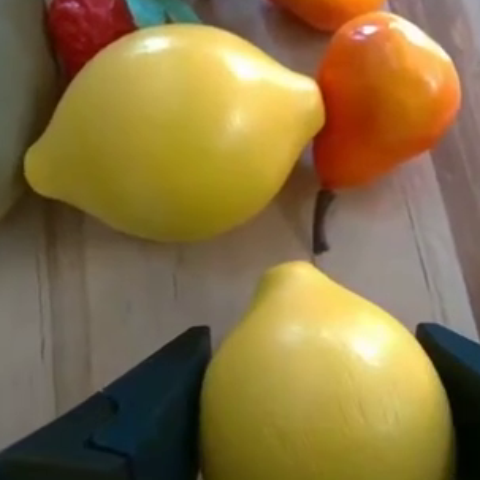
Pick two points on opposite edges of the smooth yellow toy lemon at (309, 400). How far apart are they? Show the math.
Actual size: about 3.7 cm
Endpoints: (201, 400), (445, 400)
Apparent size = 445 - 201 = 244 px
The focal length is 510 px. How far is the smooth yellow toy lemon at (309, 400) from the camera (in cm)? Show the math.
Distance from the camera = focal length * actual size / apparent size = 510 * 3.7 / 244 = 7.7 cm
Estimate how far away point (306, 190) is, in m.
0.109
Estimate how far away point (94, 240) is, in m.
0.110
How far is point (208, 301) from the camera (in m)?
0.105
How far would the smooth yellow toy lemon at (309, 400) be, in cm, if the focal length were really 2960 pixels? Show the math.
Distance from the camera = focal length * actual size / apparent size = 2960 * 3.7 / 244 = 44.9 cm
